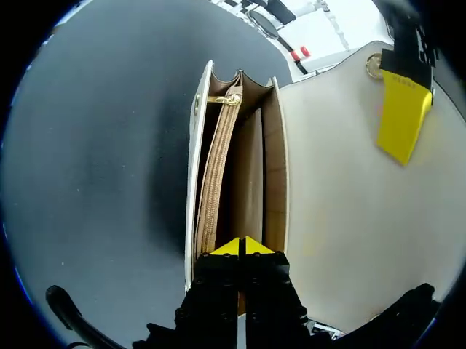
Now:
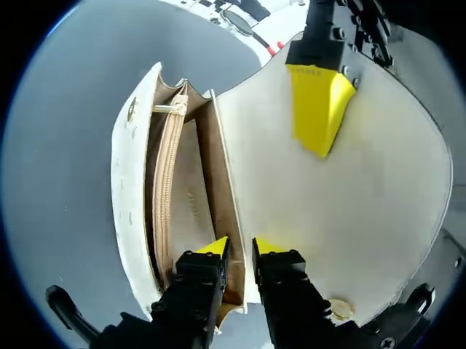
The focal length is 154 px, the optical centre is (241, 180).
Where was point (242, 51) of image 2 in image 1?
[272, 52]
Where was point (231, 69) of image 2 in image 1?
[262, 68]
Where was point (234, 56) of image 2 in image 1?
[265, 56]
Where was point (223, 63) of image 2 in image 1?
[255, 61]
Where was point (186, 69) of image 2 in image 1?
[219, 62]
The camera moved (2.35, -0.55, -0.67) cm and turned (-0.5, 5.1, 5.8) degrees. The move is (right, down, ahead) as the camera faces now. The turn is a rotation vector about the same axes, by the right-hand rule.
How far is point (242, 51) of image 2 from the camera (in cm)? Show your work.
In image 1: (272, 52)
Lens distortion: too large to triangulate
Depth ~ 38.4 cm
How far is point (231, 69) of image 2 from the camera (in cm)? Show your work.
In image 1: (262, 68)
Lens distortion: too large to triangulate
Depth ~ 33.3 cm
